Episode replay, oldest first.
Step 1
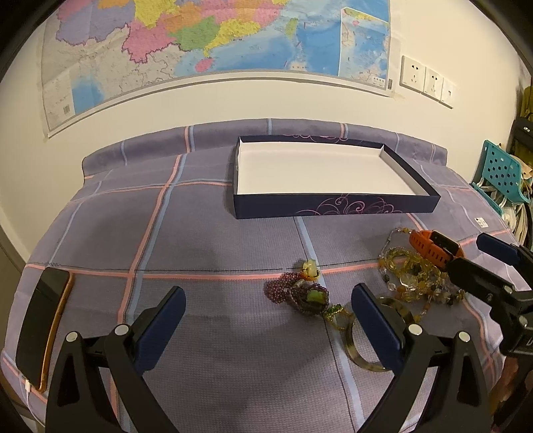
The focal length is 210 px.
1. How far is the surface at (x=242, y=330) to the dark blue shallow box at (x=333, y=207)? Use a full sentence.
The segment joining the surface at (x=242, y=330) and the dark blue shallow box at (x=333, y=207) has a length of 16.1 centimeters.
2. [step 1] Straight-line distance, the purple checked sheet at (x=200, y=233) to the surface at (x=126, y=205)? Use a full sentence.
Going straight from the purple checked sheet at (x=200, y=233) to the surface at (x=126, y=205) covers 13.6 centimeters.
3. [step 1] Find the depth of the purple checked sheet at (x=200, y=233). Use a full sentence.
The depth at the purple checked sheet at (x=200, y=233) is 20.4 centimeters.
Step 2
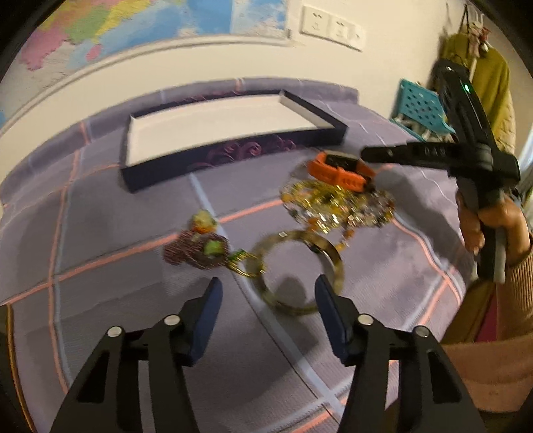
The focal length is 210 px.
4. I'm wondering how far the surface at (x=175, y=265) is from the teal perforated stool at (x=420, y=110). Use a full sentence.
distance from the teal perforated stool at (x=420, y=110) to the surface at (x=175, y=265) is roughly 99.4 centimeters
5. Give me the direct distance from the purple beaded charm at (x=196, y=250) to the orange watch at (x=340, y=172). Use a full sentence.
The 3D distance between the purple beaded charm at (x=196, y=250) and the orange watch at (x=340, y=172) comes to 13.7 centimeters.
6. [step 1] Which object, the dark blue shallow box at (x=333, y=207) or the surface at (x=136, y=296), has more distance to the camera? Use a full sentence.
Of the dark blue shallow box at (x=333, y=207) and the surface at (x=136, y=296), the more distant from the viewpoint is the dark blue shallow box at (x=333, y=207).
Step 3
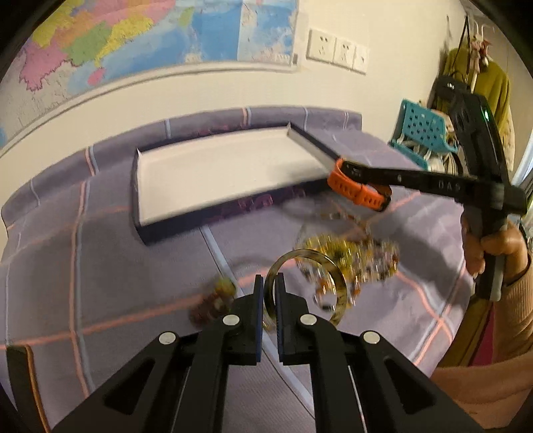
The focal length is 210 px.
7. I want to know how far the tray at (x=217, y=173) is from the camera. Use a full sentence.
The image puts the tray at (x=217, y=173) at a depth of 27.7 centimeters.
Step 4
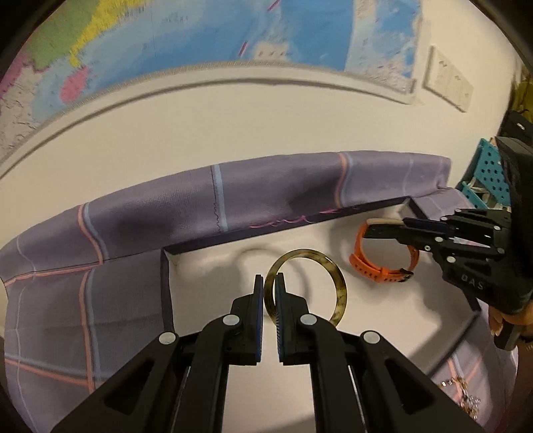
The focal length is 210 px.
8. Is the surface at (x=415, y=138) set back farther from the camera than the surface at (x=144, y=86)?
yes
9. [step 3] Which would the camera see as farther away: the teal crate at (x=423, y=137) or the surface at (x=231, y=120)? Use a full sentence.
Of the pair the teal crate at (x=423, y=137) and the surface at (x=231, y=120), the one farther out is the teal crate at (x=423, y=137).
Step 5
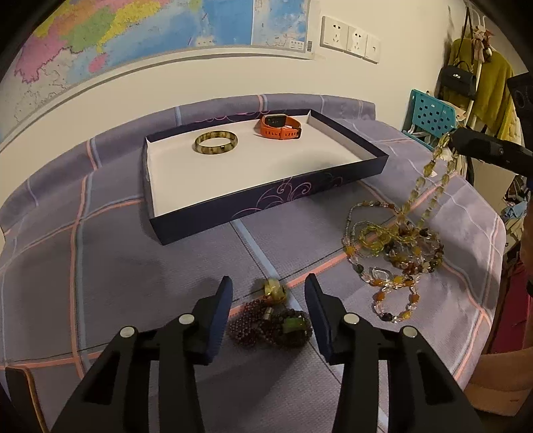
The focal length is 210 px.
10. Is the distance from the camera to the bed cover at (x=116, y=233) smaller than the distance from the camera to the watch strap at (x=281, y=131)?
yes
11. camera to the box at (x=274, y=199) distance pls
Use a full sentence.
Seen from the camera, the box at (x=274, y=199) lies at a depth of 18.8 centimeters.
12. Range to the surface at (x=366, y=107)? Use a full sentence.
The camera sees the surface at (x=366, y=107) at a depth of 49.2 centimeters.
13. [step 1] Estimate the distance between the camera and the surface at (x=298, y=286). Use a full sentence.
Relative to the camera, the surface at (x=298, y=286) sits at a depth of 15.3 centimeters.
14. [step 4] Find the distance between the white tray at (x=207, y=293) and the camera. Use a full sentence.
From where the picture was taken, the white tray at (x=207, y=293) is about 16.3 centimeters away.
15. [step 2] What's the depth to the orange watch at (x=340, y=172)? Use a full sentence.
The distance between the lens and the orange watch at (x=340, y=172) is 17.1 centimeters.
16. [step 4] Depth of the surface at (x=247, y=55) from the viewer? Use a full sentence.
Looking through the camera, the surface at (x=247, y=55) is about 13.4 centimeters away.
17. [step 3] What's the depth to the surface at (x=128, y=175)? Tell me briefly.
The surface at (x=128, y=175) is at a depth of 26.2 centimeters.
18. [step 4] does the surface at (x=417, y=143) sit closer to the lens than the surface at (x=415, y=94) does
no
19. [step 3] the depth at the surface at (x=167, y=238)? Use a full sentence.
The camera is separated from the surface at (x=167, y=238) by 19.5 centimeters.
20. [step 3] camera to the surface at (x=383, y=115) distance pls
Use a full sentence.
Along the camera's viewing axis, the surface at (x=383, y=115) is 63.4 centimeters out.
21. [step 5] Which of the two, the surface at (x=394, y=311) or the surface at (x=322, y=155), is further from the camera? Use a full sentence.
Between the surface at (x=394, y=311) and the surface at (x=322, y=155), the one lying at greater depth is the surface at (x=322, y=155).
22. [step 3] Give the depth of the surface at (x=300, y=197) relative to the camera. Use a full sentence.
The camera sees the surface at (x=300, y=197) at a depth of 25.7 centimeters.
